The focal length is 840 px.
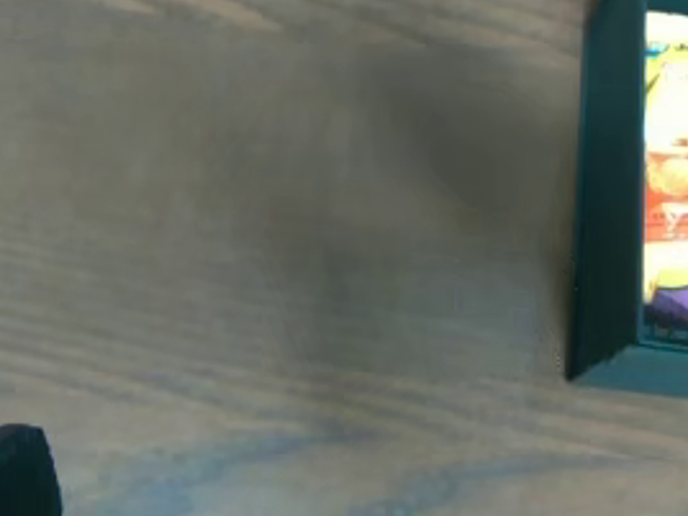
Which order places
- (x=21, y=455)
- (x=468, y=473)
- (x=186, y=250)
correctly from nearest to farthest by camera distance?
(x=21, y=455) → (x=468, y=473) → (x=186, y=250)

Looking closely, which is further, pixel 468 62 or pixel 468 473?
pixel 468 62

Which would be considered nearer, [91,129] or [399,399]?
[399,399]

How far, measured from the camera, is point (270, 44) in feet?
1.31

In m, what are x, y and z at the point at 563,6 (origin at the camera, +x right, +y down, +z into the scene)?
(0.112, -0.128, 0.406)

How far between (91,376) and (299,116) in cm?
14.2

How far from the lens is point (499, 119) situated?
388 millimetres

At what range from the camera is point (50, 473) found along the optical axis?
0.10 m

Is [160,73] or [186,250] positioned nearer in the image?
[186,250]

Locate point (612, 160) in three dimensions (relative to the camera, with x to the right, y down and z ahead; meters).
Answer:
(0.109, -0.040, 0.328)

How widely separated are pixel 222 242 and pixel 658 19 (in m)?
0.22

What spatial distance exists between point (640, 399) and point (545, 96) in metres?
0.15

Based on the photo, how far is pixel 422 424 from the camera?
347 mm

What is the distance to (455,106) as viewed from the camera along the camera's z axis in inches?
15.34

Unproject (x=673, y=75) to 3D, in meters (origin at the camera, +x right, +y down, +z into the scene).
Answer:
(0.138, -0.076, 0.330)

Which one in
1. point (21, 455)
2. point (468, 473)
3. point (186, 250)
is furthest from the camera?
point (186, 250)

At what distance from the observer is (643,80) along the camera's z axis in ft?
1.01

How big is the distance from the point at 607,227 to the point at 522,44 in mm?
121

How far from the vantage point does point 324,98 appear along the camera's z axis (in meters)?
0.39

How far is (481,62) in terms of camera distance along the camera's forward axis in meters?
0.40

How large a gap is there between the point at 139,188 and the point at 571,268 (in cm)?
19.4

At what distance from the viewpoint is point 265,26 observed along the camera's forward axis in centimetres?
40.2

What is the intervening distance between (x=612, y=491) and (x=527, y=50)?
0.21m
